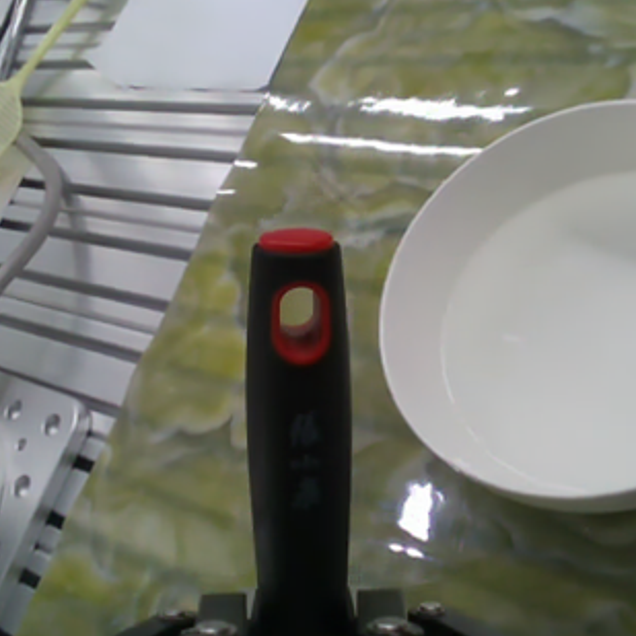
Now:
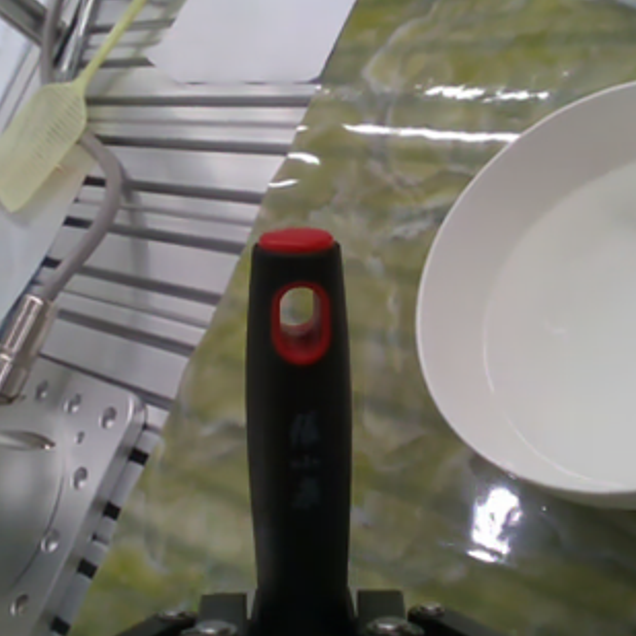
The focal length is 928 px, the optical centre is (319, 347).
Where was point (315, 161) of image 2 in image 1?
[264, 169]
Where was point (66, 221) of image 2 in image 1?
[2, 223]
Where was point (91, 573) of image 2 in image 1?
[34, 583]
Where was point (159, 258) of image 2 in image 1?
[102, 263]
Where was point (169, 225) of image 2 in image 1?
[113, 230]
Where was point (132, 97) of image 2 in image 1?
[70, 100]
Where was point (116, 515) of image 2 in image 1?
[60, 524]
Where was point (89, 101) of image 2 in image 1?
[25, 102]
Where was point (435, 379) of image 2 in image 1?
[399, 387]
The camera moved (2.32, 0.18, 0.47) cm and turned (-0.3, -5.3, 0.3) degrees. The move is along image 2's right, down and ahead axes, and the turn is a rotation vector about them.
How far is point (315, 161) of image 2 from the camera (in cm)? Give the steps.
Match in image 1: (264, 169)
Lens distortion: small
Without the rotation = (264, 169) rotated by (0.3, 5.3, -0.3) degrees = (349, 164)
Shift in x = 349 - 315 = 34 px
Pixels from centre = 349 - 319 = 30 px
Depth = (focal length × move right - pixels from centre × move ahead) / shift = (928 × 2.32 - 30 × 0.47) / 34 = (2152.96 - 14.1) / 34 = 2138.86 / 34 = 62.9 cm
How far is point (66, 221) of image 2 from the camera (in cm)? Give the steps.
Match in image 1: (2, 223)
Lens distortion: small
Without the rotation = (2, 223) rotated by (0.3, 5.3, -0.3) degrees = (94, 223)
Shift in x = 94 - 66 = 28 px
Pixels from centre = 94 - 319 = -225 px
Depth = (focal length × move right - pixels from centre × move ahead) / shift = (928 × 2.32 - (-225) × 0.47) / 28 = (2152.96 - (-105.75)) / 28 = 2258.71 / 28 = 80.7 cm
